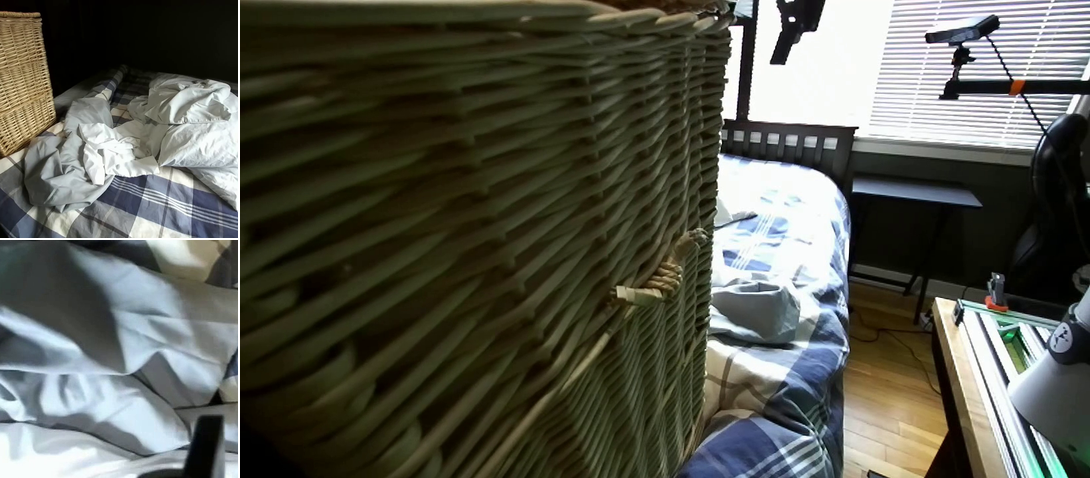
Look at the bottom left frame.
Prompt: Please determine how far apart the cloths at x=61, y=334 and point x=184, y=399 are.
Response: 15.6 cm

Prompt: Measure point x=109, y=336 to point x=177, y=383, straight line.
Response: 9.4 cm

Prompt: Judge whether the cloths at x=61, y=334 lies more than 100 cm away from the camera.
Response: No

Prompt: What's the straight distance from point x=64, y=438 over to point x=210, y=289?
Response: 21.9 cm

